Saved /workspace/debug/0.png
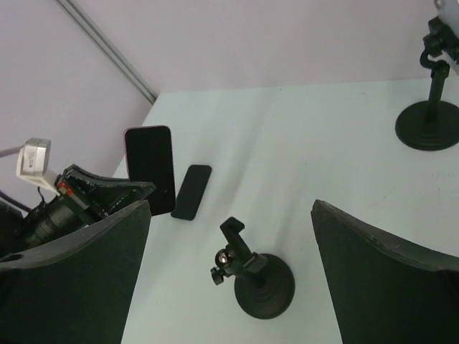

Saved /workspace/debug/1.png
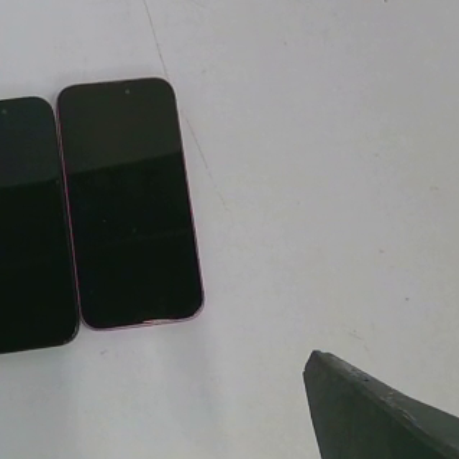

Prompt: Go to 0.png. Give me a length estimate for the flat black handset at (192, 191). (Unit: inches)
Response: About 5.8in, I think.

